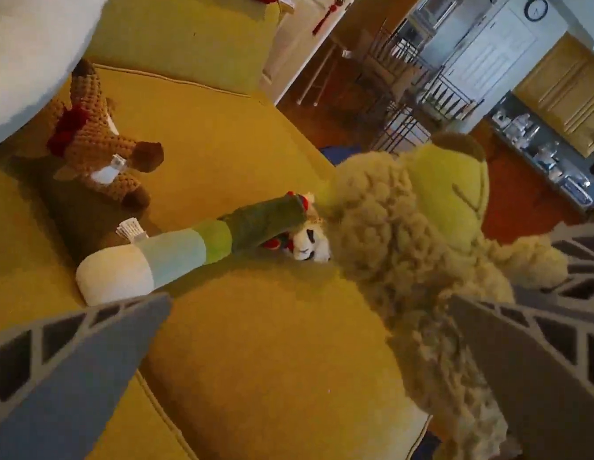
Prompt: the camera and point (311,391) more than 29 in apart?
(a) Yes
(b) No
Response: (b)

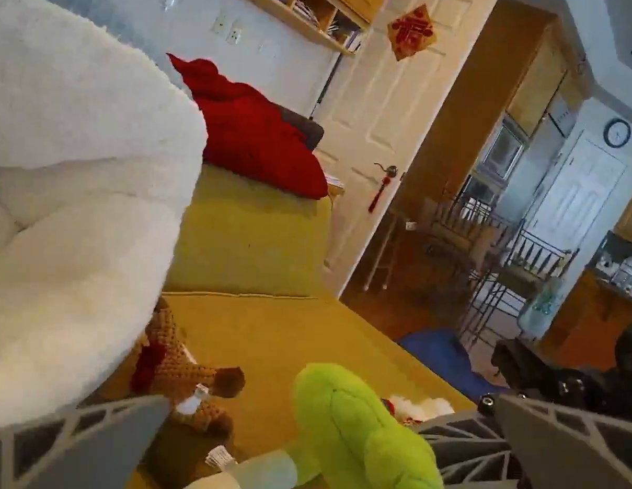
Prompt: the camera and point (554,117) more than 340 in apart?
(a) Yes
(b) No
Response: (b)

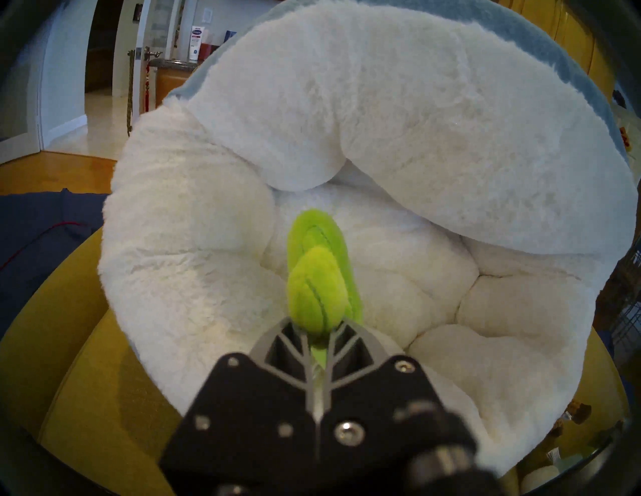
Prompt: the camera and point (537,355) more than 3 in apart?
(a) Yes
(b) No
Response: (a)

